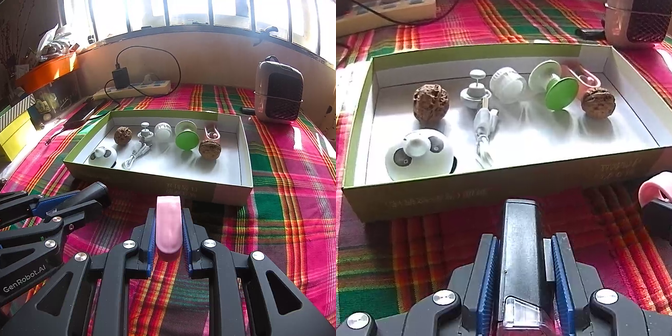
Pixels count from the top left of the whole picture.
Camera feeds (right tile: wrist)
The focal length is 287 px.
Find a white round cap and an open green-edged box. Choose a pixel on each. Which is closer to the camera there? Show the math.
White round cap: at (507, 84), depth ≈ 22.5 cm
Open green-edged box: at (514, 178), depth ≈ 15.8 cm
Depths: 15.8 < 22.5
Closer to the camera: open green-edged box
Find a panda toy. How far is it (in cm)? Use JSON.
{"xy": [418, 155], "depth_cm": 16.9}
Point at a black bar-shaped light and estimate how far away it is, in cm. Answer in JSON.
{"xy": [520, 262], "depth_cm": 10.1}
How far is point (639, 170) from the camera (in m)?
0.19
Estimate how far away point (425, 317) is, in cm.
6.9
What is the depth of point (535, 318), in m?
0.08
